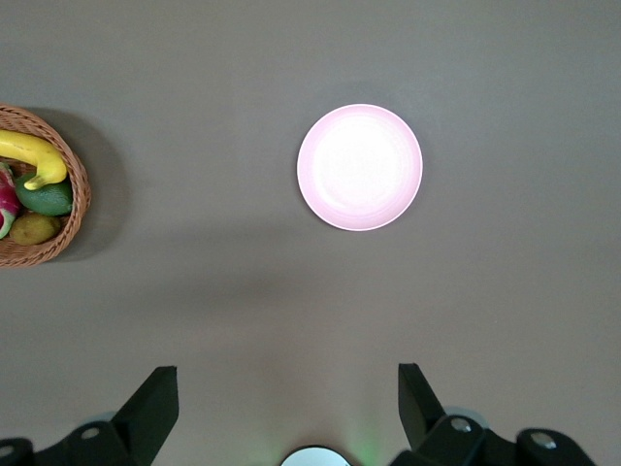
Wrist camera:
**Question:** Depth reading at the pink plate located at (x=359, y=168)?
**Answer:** 60.7 cm

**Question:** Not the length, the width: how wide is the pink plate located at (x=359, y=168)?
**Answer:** 20.1 cm

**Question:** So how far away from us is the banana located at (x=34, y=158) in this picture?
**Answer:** 53.0 cm

